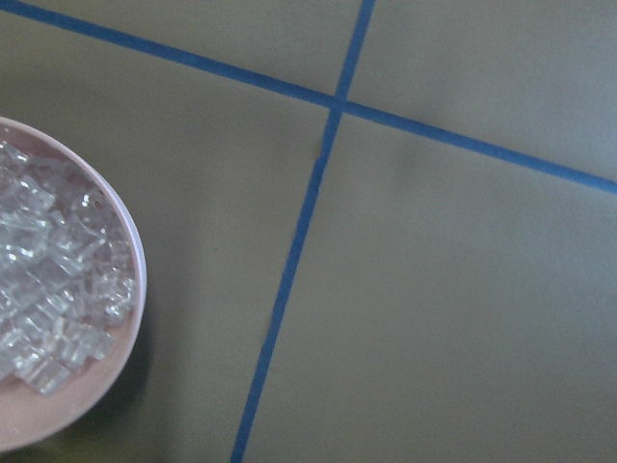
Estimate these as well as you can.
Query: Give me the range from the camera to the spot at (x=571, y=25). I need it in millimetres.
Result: About 371 millimeters from the camera.
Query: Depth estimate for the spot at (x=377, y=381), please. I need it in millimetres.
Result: It's 384 millimeters away.
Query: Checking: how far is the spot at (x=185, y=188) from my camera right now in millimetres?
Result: Estimated at 355 millimeters.
